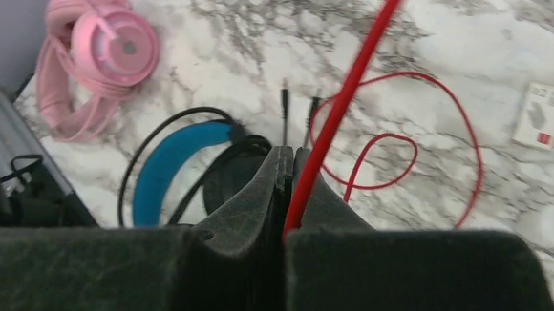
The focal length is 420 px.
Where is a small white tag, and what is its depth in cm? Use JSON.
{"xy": [544, 101], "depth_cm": 35.7}
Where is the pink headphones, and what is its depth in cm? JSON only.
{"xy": [100, 44], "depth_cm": 49.4}
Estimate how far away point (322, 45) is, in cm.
47.6
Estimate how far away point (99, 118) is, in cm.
54.6
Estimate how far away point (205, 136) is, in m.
0.478
